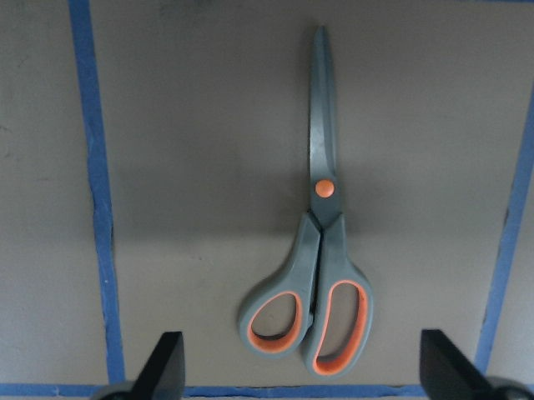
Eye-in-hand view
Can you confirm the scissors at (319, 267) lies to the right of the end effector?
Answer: Yes.
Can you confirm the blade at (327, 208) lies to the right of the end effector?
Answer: Yes.
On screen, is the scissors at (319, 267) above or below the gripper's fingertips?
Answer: Above.
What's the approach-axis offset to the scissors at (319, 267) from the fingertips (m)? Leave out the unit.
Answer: 0.066
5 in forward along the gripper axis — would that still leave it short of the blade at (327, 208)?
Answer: No.
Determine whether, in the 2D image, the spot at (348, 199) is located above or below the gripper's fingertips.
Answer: Above.
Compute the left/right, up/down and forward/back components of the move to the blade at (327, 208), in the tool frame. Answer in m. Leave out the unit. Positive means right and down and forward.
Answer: [0.020, -0.048, 0.059]
